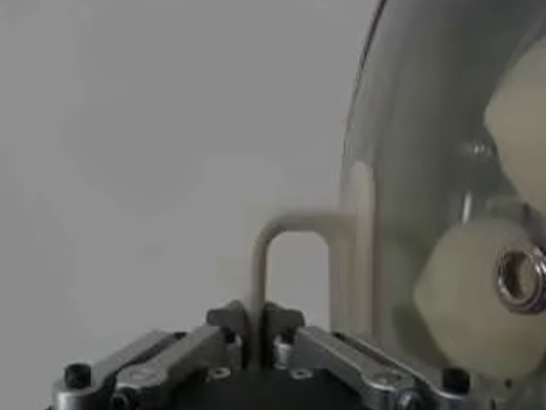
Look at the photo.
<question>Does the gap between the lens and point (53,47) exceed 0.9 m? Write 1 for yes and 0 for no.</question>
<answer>0</answer>
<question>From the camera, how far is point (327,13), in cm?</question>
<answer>52.3</answer>
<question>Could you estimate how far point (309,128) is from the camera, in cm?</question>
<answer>51.6</answer>
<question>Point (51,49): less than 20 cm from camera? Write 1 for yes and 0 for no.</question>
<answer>0</answer>
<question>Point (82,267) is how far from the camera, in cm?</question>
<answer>47.7</answer>
